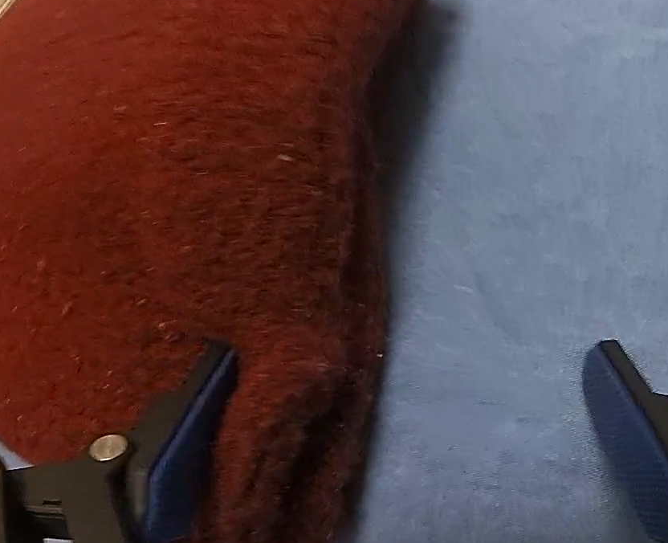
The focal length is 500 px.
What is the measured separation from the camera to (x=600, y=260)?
10.7 cm

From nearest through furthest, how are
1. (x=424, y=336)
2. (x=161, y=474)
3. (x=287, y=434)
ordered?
(x=161, y=474) → (x=287, y=434) → (x=424, y=336)

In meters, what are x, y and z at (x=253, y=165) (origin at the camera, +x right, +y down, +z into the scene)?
(-0.018, -0.022, 0.103)

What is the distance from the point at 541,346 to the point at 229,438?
7.1cm

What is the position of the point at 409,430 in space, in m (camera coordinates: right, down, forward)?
(0.016, 0.038, 0.112)

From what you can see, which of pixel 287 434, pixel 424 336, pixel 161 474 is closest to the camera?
pixel 161 474

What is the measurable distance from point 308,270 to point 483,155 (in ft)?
0.203

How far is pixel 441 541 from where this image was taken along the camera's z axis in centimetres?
9.9

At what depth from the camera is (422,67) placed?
0.498 ft

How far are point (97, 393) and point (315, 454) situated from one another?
0.056 metres

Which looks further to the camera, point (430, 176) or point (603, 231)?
point (430, 176)

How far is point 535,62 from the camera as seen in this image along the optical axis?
136 mm

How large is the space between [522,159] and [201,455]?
0.355ft

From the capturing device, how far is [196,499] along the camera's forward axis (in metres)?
0.086

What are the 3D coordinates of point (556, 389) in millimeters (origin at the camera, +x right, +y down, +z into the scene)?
(49, 28, 102)

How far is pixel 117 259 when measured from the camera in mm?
115

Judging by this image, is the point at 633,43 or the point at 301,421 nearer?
the point at 301,421

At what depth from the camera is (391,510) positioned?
0.107m

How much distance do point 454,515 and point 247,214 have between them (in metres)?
0.080

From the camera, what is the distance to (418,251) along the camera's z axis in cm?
12.8

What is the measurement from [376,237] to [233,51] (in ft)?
0.188

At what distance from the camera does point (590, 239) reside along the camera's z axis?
110 millimetres

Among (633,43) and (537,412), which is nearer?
(537,412)
